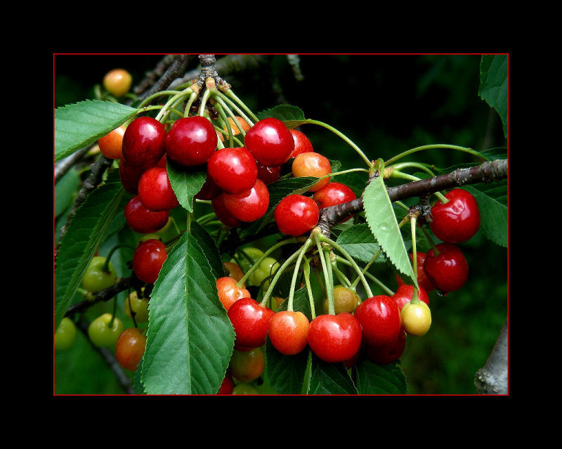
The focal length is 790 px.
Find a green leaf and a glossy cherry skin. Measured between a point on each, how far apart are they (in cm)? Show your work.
Green leaf: pixel (186, 326), depth ≈ 33.1 cm
Glossy cherry skin: pixel (456, 217), depth ≈ 33.7 cm
Gap across the image ≈ 12.4 cm
Depth gap = 33.7 − 33.1 = 0.6 cm
Distance = √(gap across the image² + depth gap²) = √(12.4² + 0.6²) = 12.4 cm
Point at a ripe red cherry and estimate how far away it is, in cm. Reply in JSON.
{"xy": [191, 140], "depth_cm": 32.4}
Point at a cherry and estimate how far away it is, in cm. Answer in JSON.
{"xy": [334, 336], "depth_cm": 31.9}
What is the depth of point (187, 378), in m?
0.325
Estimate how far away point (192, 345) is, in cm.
33.0
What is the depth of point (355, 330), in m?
0.323
